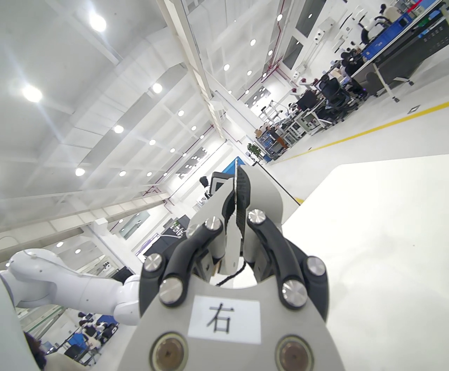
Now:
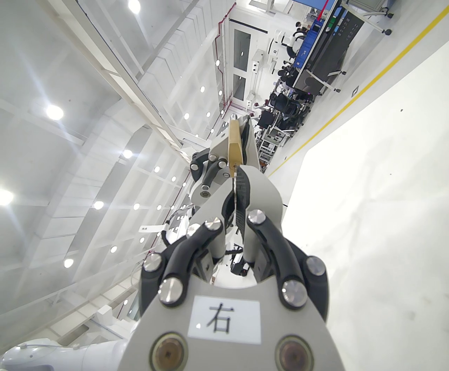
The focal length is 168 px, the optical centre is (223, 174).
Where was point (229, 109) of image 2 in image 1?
[273, 74]
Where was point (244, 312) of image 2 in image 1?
on the gripper
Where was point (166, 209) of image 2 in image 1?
[178, 155]
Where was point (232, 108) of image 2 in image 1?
[276, 73]
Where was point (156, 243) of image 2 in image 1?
[161, 182]
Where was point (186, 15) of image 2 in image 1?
out of view
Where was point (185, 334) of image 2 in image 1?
on the gripper
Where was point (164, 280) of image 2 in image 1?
on the gripper
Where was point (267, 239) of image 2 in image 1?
on the gripper
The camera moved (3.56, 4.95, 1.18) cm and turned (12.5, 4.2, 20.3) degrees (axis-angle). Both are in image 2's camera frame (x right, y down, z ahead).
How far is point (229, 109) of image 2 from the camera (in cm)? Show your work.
Same point in image 1: (273, 74)
Lens distortion: small
Corrected for the turn = (273, 74) rotated by (-12.5, -4.2, -20.3) degrees = (228, 111)
Shift in y = 111 - 109 = 2 px, too small to triangulate
Depth ≈ 769.3 cm
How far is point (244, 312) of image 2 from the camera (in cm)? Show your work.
Same point in image 1: it moves with the camera, so can't triangulate
Depth ≈ 6.0 cm
